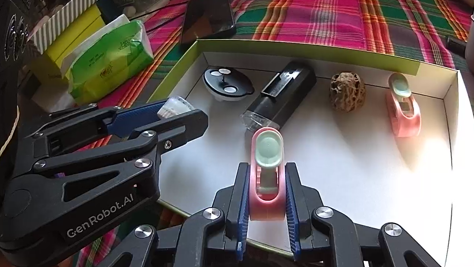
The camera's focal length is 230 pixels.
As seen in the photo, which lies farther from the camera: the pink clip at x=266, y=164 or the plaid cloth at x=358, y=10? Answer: Of the pink clip at x=266, y=164 and the plaid cloth at x=358, y=10, the more remote from the camera is the plaid cloth.
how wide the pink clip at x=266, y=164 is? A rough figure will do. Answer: A gripper closing on the pink clip at x=266, y=164 needs an opening of about 17 millimeters.
